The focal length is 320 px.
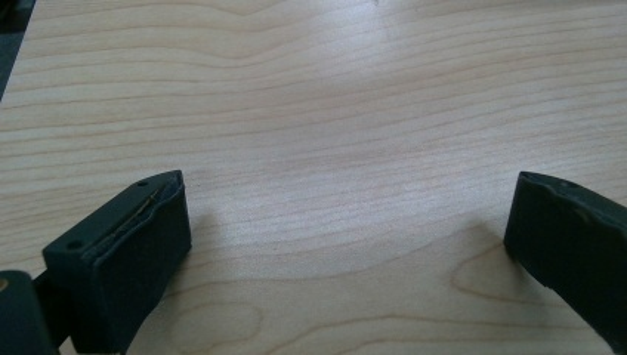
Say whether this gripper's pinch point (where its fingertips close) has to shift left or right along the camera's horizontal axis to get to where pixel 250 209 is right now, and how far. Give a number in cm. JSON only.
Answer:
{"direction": "left", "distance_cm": 3.0}

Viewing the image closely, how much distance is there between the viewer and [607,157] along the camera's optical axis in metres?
0.108

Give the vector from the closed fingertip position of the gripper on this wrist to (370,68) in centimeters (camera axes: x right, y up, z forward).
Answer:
(1.2, 4.4, 1.2)

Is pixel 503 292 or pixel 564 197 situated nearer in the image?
pixel 564 197

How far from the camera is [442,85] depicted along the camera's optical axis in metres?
0.120

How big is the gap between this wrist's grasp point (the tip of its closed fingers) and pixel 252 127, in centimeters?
3.7

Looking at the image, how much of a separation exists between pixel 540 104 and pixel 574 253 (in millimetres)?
75

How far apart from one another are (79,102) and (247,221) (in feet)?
0.261

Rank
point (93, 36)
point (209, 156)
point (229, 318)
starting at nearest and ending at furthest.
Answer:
1. point (229, 318)
2. point (209, 156)
3. point (93, 36)

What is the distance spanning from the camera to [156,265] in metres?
0.071

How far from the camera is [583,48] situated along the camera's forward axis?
0.417 feet

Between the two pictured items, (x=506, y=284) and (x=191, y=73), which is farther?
(x=191, y=73)

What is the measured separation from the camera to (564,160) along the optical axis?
10.7 centimetres

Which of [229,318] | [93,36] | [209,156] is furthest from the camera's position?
[93,36]

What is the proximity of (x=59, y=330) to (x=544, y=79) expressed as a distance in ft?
0.528

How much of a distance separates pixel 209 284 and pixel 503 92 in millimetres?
121

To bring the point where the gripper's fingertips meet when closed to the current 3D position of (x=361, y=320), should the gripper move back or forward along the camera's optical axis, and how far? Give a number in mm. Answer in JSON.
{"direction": "back", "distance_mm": 24}

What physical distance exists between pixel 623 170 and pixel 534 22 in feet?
0.226

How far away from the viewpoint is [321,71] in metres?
0.123

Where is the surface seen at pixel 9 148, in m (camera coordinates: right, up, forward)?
(-0.104, 0.010, 0.109)

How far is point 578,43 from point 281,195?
134mm

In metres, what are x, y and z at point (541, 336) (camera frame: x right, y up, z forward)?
(0.061, -0.042, 0.085)

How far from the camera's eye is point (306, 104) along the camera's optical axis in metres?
0.116

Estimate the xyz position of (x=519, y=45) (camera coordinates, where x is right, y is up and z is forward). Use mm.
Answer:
(83, 53, 128)

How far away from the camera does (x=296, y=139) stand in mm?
110

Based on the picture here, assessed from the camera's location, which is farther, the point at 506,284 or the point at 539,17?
the point at 539,17

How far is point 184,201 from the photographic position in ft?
0.267
